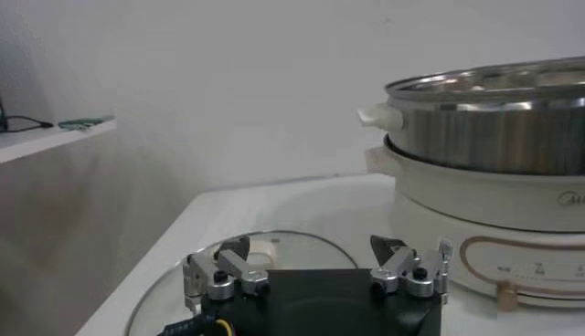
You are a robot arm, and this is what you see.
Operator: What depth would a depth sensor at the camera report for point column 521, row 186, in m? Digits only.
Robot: 0.255
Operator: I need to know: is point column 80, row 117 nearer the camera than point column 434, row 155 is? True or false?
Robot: False
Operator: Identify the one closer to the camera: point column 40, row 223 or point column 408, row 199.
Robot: point column 408, row 199
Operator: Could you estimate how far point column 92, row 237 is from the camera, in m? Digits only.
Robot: 0.811
